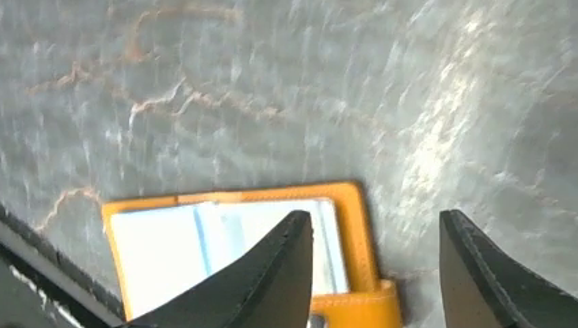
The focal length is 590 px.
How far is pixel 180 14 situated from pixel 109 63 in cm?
5.6

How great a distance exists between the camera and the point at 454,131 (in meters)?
0.199

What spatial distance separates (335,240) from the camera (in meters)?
0.230

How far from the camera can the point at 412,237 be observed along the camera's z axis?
0.218 meters

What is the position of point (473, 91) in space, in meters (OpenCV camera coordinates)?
(0.063, -0.025, 0.192)

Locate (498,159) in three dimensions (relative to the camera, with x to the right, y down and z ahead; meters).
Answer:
(0.071, -0.001, 0.191)

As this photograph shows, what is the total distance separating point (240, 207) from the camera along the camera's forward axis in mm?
258

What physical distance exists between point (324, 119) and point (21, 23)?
20.4cm

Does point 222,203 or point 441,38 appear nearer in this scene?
point 441,38

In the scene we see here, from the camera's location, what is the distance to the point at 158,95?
11.34 inches

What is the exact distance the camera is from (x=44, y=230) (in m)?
0.370

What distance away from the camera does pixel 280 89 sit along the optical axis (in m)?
0.243

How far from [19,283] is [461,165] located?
307 millimetres

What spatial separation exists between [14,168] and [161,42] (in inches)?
6.02

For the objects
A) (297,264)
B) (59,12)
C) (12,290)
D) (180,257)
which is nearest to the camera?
(297,264)

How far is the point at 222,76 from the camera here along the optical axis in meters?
0.262

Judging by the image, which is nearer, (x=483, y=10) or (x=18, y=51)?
(x=483, y=10)

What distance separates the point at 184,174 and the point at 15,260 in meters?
0.175

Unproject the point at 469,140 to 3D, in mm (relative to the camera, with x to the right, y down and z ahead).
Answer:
(63, -8, 197)

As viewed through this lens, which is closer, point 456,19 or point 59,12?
point 456,19

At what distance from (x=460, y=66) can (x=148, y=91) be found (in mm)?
158

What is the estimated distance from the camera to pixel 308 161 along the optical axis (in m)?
0.241

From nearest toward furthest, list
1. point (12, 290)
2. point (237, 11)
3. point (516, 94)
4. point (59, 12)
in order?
point (516, 94) < point (237, 11) < point (59, 12) < point (12, 290)
